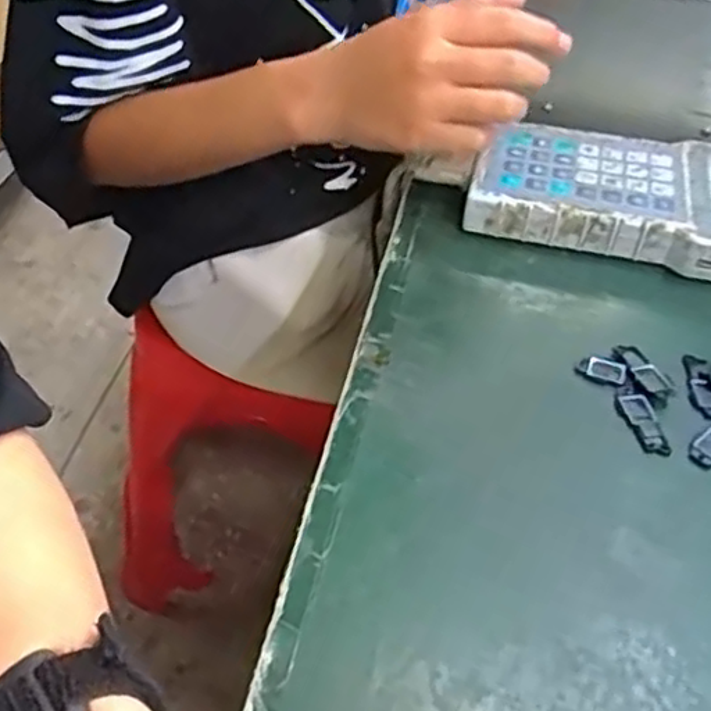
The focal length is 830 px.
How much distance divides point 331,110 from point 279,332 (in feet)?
0.882

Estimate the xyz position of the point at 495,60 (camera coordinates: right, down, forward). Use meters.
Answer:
(0.073, -0.158, 0.446)

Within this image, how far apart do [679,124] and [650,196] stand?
0.254 feet

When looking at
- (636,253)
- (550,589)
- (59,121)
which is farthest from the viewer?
(59,121)

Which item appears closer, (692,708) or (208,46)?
(692,708)

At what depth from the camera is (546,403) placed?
1.398 feet

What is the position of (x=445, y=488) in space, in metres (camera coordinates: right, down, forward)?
(0.040, 0.061, 0.392)

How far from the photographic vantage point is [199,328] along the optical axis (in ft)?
2.474

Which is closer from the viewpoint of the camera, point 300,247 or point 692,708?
point 692,708

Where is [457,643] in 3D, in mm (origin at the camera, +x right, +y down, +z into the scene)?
(39, 114, 339)

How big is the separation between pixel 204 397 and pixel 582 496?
52.0cm

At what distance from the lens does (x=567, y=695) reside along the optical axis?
0.327 m

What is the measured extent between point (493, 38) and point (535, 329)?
6.24 inches

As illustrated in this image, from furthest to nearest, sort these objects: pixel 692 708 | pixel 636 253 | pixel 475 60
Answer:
pixel 636 253 > pixel 475 60 > pixel 692 708

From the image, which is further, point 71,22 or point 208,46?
point 208,46

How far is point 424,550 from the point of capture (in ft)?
1.209

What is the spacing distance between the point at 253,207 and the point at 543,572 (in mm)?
423

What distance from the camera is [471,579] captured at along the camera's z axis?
0.361m

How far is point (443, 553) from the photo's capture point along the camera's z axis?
1.212ft

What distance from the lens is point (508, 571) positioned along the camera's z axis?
36.5 centimetres

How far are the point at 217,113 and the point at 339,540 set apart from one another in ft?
0.982

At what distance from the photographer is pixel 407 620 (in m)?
0.344

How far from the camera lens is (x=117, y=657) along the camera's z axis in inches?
9.66
